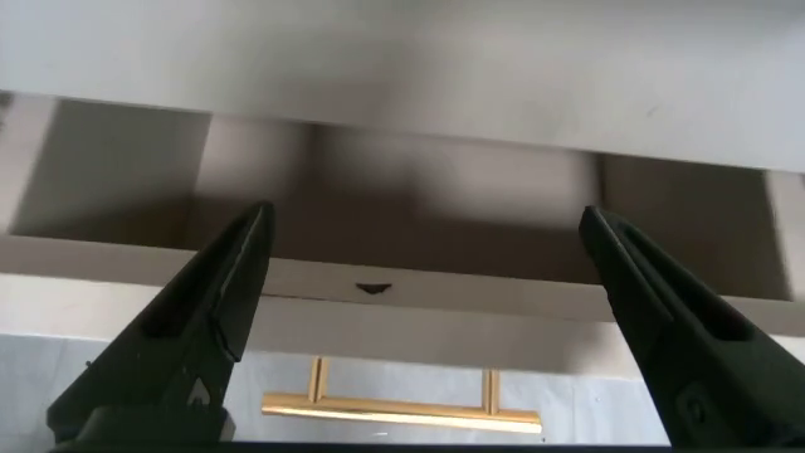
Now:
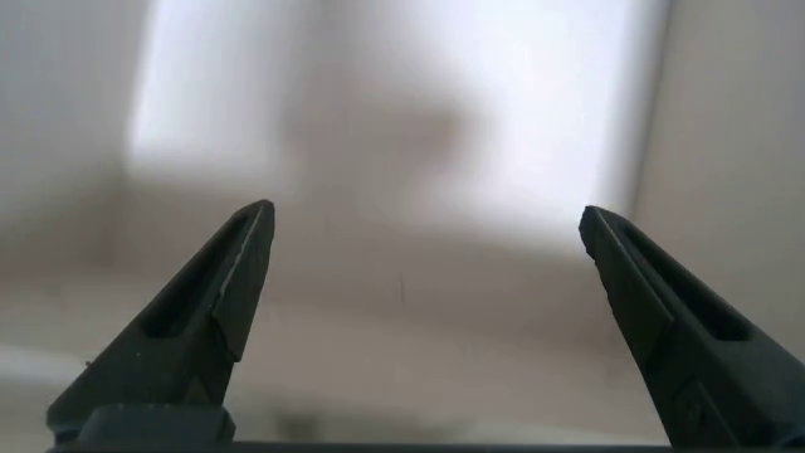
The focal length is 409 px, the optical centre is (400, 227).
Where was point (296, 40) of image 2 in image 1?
out of view
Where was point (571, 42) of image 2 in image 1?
out of view
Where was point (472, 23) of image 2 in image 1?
out of view
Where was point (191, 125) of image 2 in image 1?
out of view
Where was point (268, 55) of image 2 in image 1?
out of view
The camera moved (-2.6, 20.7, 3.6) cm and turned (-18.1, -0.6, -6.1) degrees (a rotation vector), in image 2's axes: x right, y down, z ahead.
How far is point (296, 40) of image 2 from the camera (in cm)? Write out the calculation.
Match in image 1: out of view, so can't triangulate
Estimated depth ≈ 26.3 cm
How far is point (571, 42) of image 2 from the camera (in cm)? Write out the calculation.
Match in image 1: out of view, so can't triangulate
Estimated depth ≈ 27.6 cm
